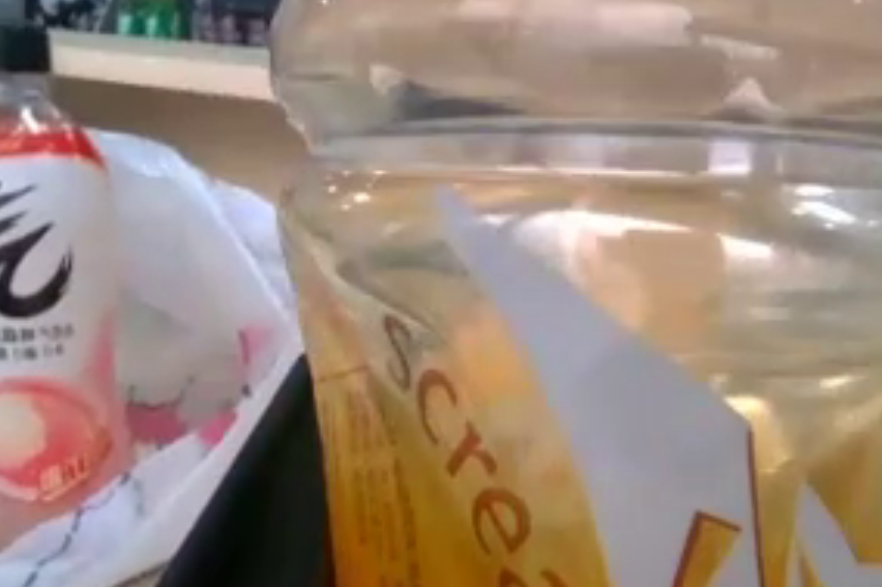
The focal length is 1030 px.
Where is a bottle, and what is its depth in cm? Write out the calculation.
Pixel: (13, 175)
Edges: (0, 27), (45, 518)
Size in pixels = sqrt((45 - 0)**2 + (518 - 27)**2) = 493 px
True size ~ 18.4 cm
Distance from the camera = focal length * true size / size in pixels = 1030 * 18.4 / 493 = 38.4 cm
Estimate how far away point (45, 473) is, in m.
0.402
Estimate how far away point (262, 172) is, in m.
0.721
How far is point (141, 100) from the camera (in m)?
0.741
